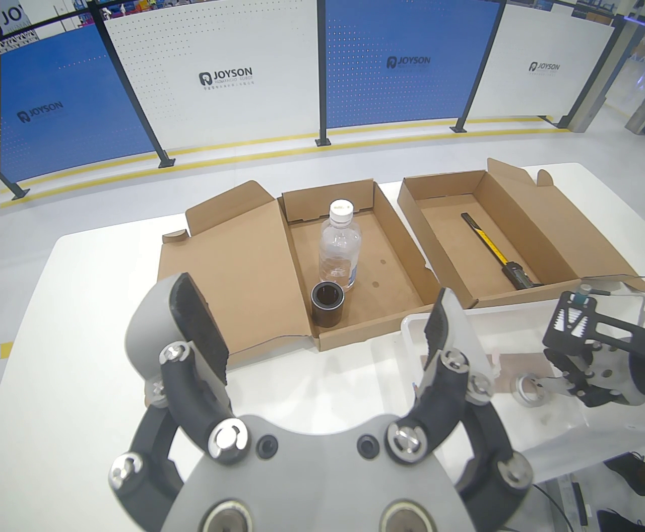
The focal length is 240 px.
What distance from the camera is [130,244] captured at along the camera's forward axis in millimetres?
525

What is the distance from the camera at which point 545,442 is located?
0.310 meters

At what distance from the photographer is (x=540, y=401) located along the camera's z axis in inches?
13.36

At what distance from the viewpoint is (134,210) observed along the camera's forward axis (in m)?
1.867

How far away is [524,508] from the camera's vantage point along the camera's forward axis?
26.7 centimetres

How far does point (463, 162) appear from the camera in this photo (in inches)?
83.52

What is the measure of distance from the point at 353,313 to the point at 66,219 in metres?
2.592

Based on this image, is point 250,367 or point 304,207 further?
point 304,207

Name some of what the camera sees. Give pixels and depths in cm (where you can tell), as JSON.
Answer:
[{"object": "clear bottle", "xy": [340, 252]}, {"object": "black cylinder", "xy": [327, 303], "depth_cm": 39.0}]

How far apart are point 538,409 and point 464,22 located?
277.2 cm

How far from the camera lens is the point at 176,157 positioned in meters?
2.243

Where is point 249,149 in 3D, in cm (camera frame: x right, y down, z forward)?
(-65.4, -120.6, 225.5)

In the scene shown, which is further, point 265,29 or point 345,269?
point 265,29

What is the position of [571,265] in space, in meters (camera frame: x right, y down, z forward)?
(0.449, -0.020, 0.396)

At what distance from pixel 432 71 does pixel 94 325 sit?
2866 mm

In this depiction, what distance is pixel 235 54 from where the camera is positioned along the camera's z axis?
1701 mm

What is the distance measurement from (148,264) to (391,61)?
97.09 inches

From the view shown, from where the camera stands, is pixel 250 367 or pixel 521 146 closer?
pixel 250 367
